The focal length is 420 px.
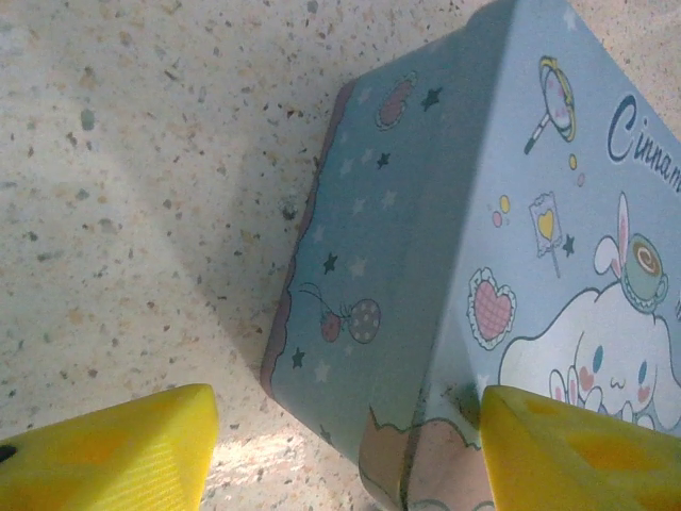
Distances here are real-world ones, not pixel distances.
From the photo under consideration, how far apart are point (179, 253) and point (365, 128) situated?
70 millimetres

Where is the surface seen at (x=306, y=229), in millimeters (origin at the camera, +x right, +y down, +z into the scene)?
(-11, -9, 142)

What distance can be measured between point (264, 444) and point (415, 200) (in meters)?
0.10

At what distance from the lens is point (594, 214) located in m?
0.11

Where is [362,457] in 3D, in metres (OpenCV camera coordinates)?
(0.005, 0.043, 0.088)

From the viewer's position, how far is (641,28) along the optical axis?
0.29 meters

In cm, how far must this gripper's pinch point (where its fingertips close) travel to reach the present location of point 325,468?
8.4

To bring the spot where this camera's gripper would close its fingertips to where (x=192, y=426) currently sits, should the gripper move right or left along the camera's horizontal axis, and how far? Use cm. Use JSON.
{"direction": "left", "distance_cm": 3.0}

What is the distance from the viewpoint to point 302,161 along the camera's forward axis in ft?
0.48

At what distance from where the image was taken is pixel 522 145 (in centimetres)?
9.4

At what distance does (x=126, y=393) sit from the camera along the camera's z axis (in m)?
0.12

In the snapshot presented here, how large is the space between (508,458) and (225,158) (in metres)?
0.11

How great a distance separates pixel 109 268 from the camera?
0.376 ft

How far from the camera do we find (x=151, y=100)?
0.12 metres

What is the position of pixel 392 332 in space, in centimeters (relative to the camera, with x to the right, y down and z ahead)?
(1.1, 1.7, 9.1)

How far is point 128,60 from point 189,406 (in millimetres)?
95

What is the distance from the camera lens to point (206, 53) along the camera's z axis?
0.413ft

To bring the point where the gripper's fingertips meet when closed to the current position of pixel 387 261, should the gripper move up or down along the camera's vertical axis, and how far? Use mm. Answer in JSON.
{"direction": "up", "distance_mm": 33}

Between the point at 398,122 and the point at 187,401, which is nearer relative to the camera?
the point at 187,401

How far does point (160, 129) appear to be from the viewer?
0.12 meters

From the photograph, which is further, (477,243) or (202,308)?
(202,308)

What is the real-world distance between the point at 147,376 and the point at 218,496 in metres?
0.05

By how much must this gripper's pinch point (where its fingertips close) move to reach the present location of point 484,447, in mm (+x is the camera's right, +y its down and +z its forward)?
(30, 8, -4)

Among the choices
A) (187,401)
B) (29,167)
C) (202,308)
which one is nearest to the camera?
(187,401)

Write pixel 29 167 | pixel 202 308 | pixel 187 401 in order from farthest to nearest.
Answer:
pixel 202 308
pixel 29 167
pixel 187 401

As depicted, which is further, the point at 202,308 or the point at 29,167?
the point at 202,308

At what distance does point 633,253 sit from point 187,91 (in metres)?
0.15
